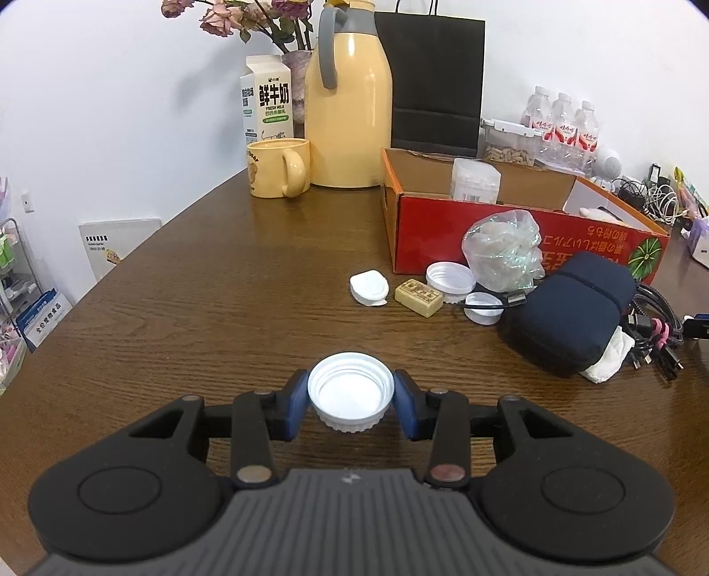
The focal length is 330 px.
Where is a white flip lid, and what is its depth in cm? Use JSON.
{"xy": [368, 288], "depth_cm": 24.4}
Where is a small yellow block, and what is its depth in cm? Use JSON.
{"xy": [419, 297], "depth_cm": 23.6}
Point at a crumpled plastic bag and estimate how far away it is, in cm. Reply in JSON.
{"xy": [503, 250], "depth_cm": 21.0}
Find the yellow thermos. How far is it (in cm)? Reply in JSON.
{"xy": [349, 110], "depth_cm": 42.3}
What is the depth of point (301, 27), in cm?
46.3
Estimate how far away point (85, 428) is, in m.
0.141
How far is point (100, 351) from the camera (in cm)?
19.5
